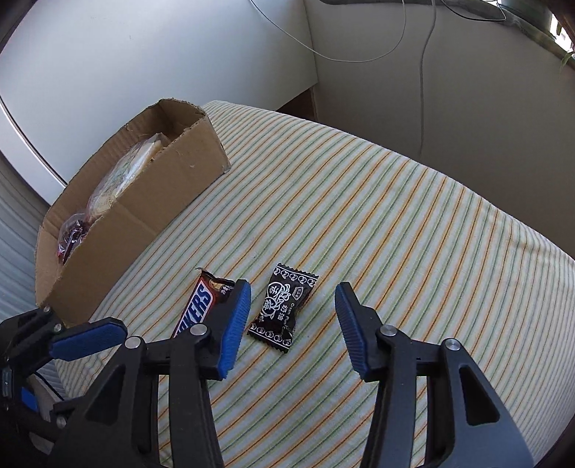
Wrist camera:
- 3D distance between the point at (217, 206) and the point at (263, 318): 0.106 meters
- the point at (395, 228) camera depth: 0.145 meters
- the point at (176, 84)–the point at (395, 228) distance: 0.382 meters
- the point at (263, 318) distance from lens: 0.128 meters
